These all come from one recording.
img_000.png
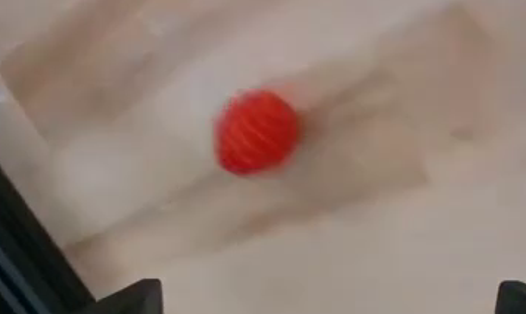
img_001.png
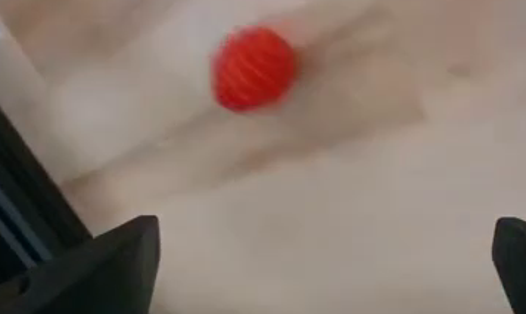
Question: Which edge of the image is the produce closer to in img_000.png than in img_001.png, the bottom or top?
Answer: bottom

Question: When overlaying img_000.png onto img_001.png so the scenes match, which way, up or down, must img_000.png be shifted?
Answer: up

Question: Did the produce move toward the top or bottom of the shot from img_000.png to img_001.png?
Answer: top

